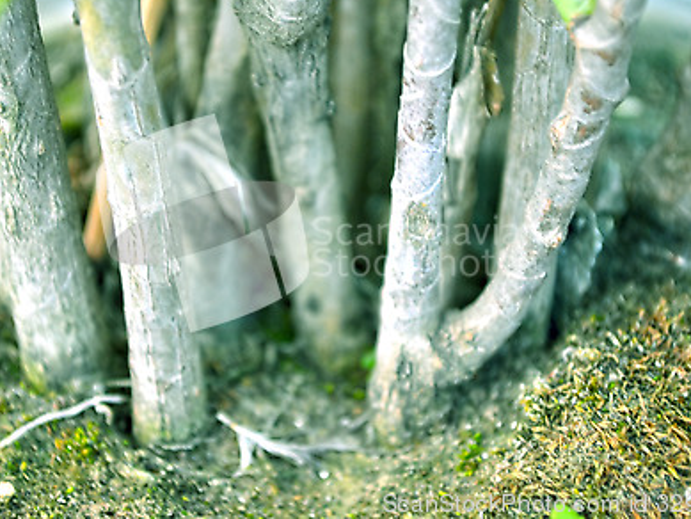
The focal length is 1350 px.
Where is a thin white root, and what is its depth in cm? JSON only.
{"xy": [276, 447], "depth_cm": 55.8}
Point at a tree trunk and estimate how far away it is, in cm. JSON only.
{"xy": [23, 176], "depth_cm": 51.4}
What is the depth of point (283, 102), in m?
0.536
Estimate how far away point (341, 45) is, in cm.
63.7
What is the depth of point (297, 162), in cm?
56.0
